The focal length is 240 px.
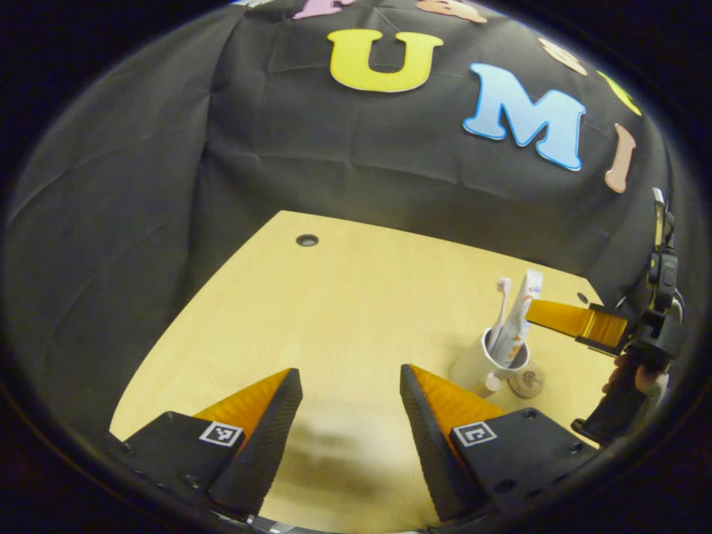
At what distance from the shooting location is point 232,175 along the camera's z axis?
781 mm

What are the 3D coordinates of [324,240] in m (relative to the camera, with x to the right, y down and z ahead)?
(-0.080, -0.076, 0.592)

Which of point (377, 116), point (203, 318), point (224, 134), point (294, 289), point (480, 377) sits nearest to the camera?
point (480, 377)

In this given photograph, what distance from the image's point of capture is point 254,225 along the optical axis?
0.901 metres

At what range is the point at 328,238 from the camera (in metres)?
0.606

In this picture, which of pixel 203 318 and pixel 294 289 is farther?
pixel 294 289

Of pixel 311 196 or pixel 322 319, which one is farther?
pixel 311 196

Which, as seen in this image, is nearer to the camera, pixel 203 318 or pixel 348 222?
pixel 203 318

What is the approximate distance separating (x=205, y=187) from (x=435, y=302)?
101.8cm

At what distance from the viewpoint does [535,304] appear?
0.214 meters

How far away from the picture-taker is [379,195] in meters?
0.715

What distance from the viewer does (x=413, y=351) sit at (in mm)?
343

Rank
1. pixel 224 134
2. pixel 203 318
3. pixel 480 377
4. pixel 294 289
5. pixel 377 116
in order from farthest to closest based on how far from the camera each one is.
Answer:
pixel 224 134
pixel 377 116
pixel 294 289
pixel 203 318
pixel 480 377

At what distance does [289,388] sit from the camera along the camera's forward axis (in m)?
0.116

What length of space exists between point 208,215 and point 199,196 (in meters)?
0.119

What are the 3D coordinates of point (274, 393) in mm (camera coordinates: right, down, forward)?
(-44, 78, 106)

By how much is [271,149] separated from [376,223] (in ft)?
1.587

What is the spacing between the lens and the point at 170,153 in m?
0.523

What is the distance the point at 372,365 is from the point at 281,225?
0.506 metres

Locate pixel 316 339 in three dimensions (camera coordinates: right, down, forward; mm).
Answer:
(-60, 126, 343)

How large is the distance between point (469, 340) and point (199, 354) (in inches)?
17.70

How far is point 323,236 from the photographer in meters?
0.610

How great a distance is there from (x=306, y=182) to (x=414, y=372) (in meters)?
0.771
